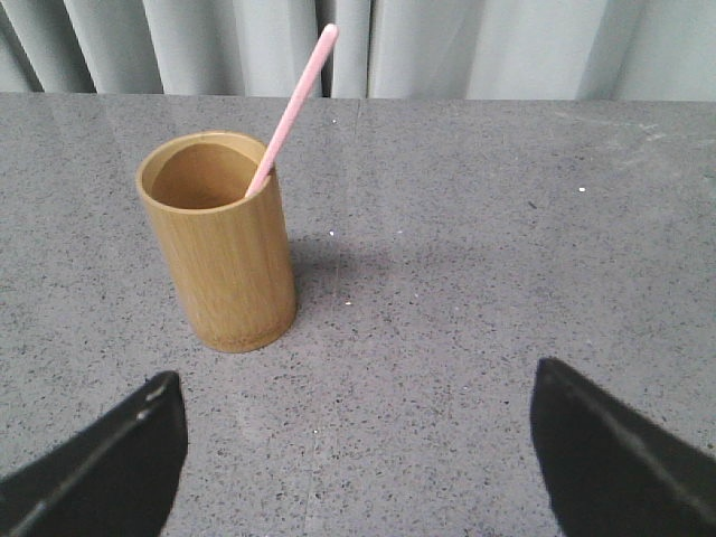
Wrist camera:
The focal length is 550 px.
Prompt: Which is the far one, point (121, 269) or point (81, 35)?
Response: Point (81, 35).

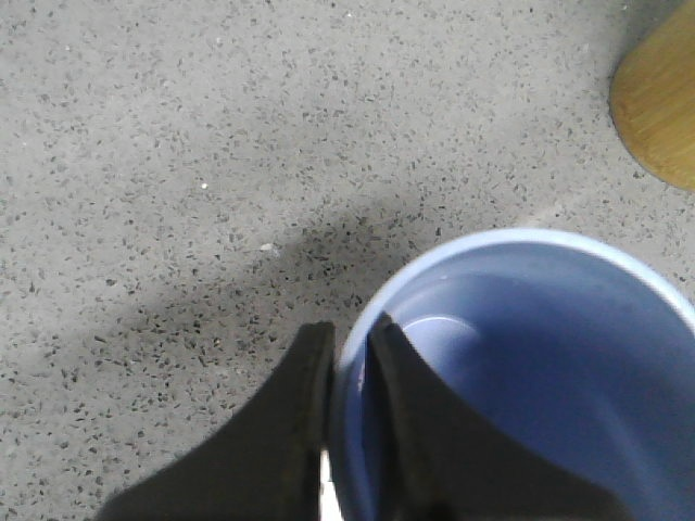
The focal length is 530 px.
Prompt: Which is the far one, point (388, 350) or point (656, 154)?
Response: Point (656, 154).

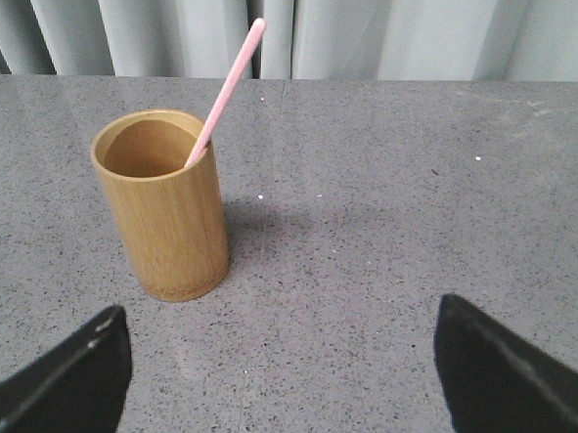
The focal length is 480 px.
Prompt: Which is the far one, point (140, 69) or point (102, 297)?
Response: Point (140, 69).

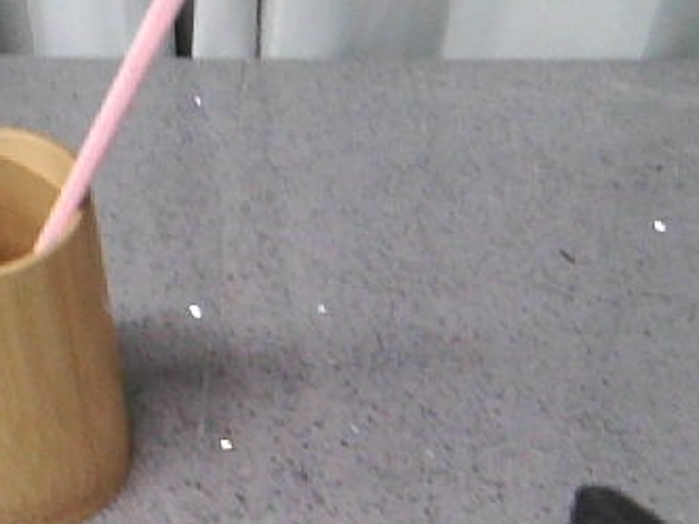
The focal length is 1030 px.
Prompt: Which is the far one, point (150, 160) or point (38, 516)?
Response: Point (150, 160).

